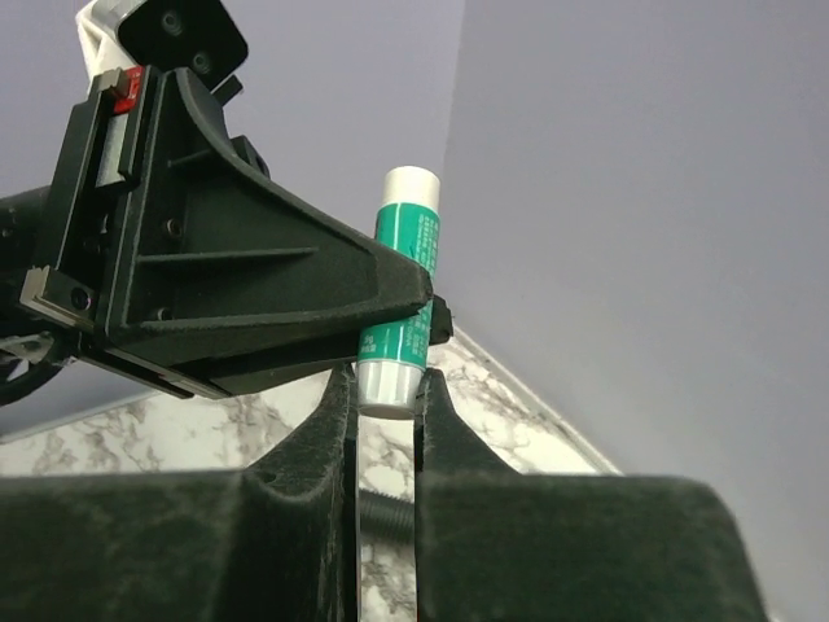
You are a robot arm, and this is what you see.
left/right distance from the fingertips to the black ribbed hose seen at [386, 517]
Measure in cm.
Something like 3 cm left.

What is the forward (approach-axis) distance from the jaw tips to the black ribbed hose seen at [386, 517] in cm?
I'd say 10 cm.

